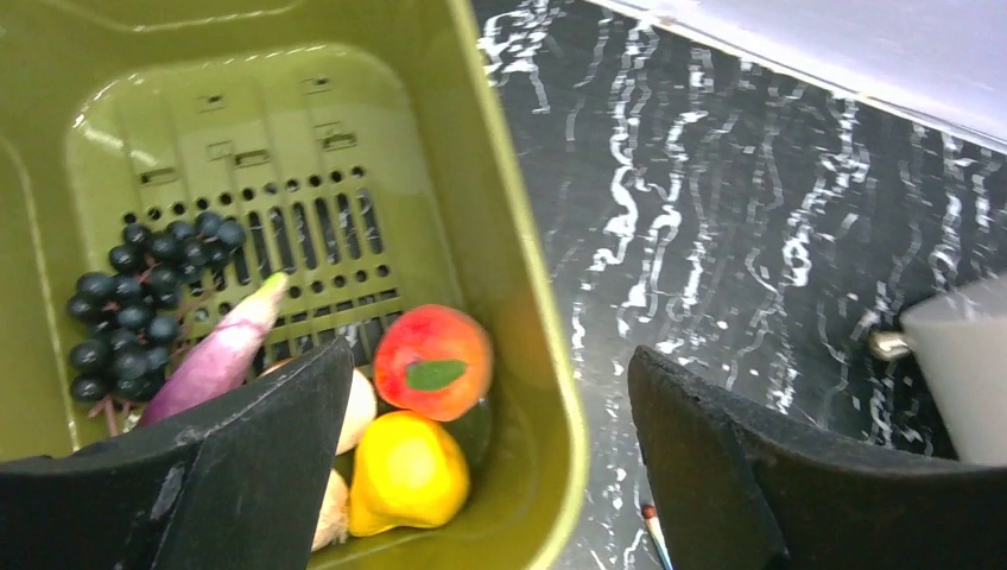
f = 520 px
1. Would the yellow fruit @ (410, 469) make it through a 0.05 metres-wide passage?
no
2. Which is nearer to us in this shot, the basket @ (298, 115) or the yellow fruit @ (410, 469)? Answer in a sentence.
It looks like the yellow fruit is nearer.
